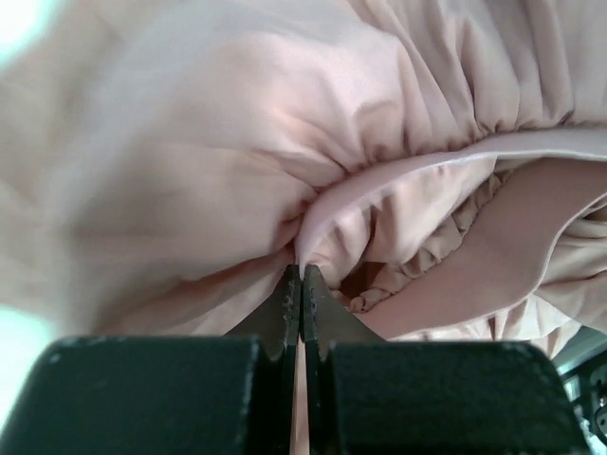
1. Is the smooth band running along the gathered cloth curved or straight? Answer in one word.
Curved
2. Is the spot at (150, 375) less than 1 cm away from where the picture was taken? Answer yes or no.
No
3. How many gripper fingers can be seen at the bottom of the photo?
There are two gripper fingers.
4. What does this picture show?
A dark two-fingered gripper is up against a gathered, pale pink piece of fabric with a smooth band along its edge.
